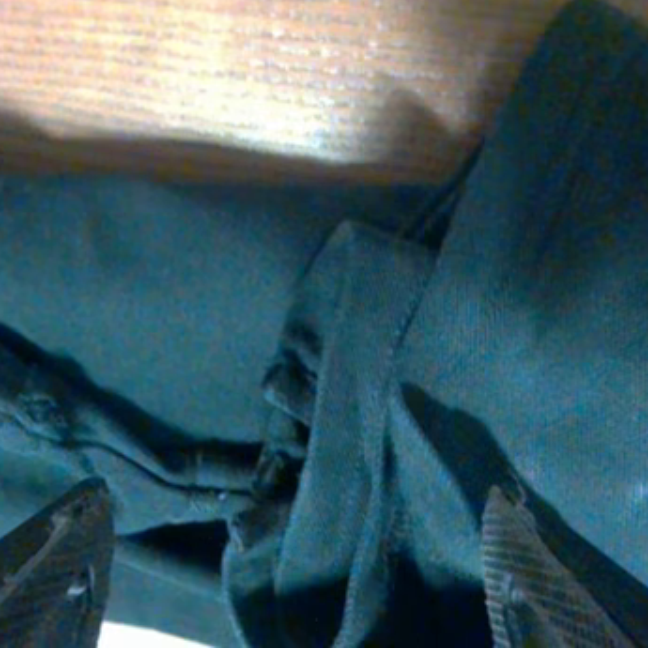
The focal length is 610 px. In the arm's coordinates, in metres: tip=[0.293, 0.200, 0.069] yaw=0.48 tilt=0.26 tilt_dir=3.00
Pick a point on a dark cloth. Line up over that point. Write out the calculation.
Dark cloth: pixel (301, 357)
Going straight down, the gripper lands at: (335, 425)
Gap right in the picture ≈ -0.010 m
Gap up in the picture ≈ 0.011 m
Picture right, in the arm's axes = (cos(yaw), sin(yaw)) = (cos(0.48), sin(0.48)) = (0.887, 0.462)
Picture up, in the arm's axes = (-sin(yaw), cos(yaw)) = (-0.462, 0.887)
Move = gap right × picture right + gap up × picture up = -0.010 × (0.887, 0.462) + 0.011 × (-0.462, 0.887) = (-0.014, 0.005) m
Goal = tip + move = (0.293, 0.200) + (-0.014, 0.005) = (0.279, 0.205) m
Distance to move = √((-0.014)² + 0.005²) = 0.015 m
Lined up already (within 0.02 m)? 0.015 < 0.02, so yes
